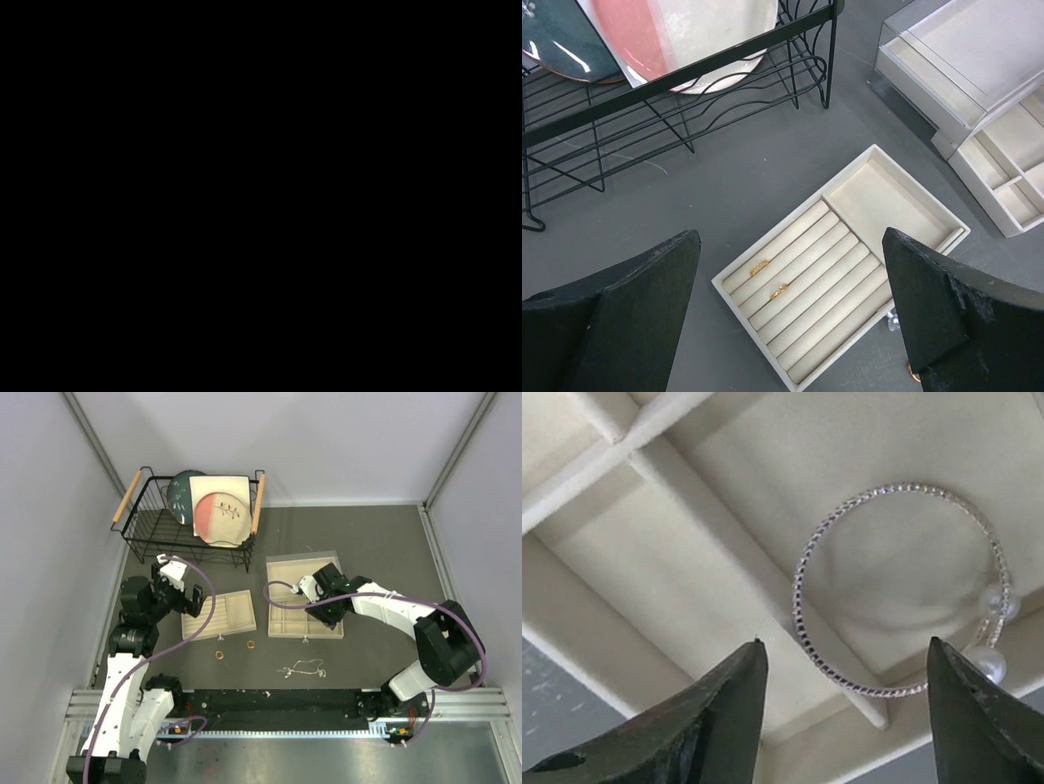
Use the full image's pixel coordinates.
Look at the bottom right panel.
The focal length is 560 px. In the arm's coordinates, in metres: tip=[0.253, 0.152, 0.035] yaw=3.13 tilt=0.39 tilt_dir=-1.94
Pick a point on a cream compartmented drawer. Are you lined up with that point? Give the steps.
Cream compartmented drawer: pixel (690, 517)
Going straight down, the gripper lands at: (839, 617)
Gap right in the image ≈ -0.034 m
Gap up in the image ≈ 0.041 m
Image right, in the arm's axes = (cos(yaw), sin(yaw)) = (cos(3.13), sin(3.13)) = (-1.000, 0.012)
Image up, in the arm's axes = (-sin(yaw), cos(yaw)) = (-0.012, -1.000)
Move = gap right × image right + gap up × image up = -0.034 × (-1.000, 0.012) + 0.041 × (-0.012, -1.000) = (0.034, -0.041) m
Goal = tip + move = (0.253, 0.152) + (0.034, -0.041) = (0.287, 0.111) m
Distance to move = √(0.034² + (-0.041)²) = 0.053 m
Lined up (within 0.02 m)? 0.053 ≥ 0.02, so no
